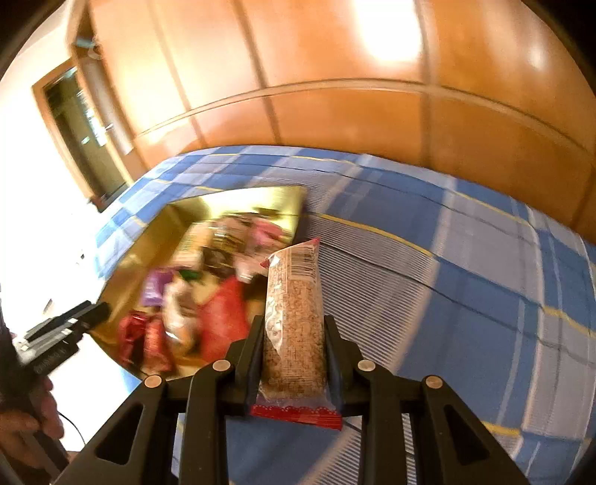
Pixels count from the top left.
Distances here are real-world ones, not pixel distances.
<question>distance point (138, 133) and point (431, 409)
Tell me briefly.</question>
<answer>The 3D distance between point (138, 133) and point (431, 409) comes to 160.3 cm.</answer>
<question>How much distance lies between point (349, 187) and point (203, 102), point to point? Tell me briefly.</question>
<answer>The distance of point (349, 187) from point (203, 102) is about 60.4 cm.</answer>
<question>Checking: how far is point (447, 243) from my camera right now? Use a full sentence.</question>
<answer>The distance from the camera to point (447, 243) comes out to 24.2 cm.</answer>
<question>is point (154, 318) further away than 14 cm from cam
Yes or no?</question>
<answer>Yes.</answer>
<question>Measure the straight-line distance from point (154, 318) to point (447, 243). Use a full sentence.</question>
<answer>The vector from point (154, 318) to point (447, 243) has a length of 38.0 cm.</answer>
<question>Say which is more distant from the camera: point (431, 409) or point (164, 121). Use a full sentence.</question>
<answer>Of point (431, 409) and point (164, 121), the camera is farther from point (164, 121).</answer>
<question>Pick the nearer of point (138, 133) and point (349, 187). Use a full sentence.</question>
<answer>Comparing point (138, 133) with point (349, 187), the nearer to the camera is point (349, 187).</answer>
<question>Please report the distance between the lens and point (203, 102). Tell me briefly.</question>
<answer>The distance from the camera to point (203, 102) is 58.4 cm.</answer>
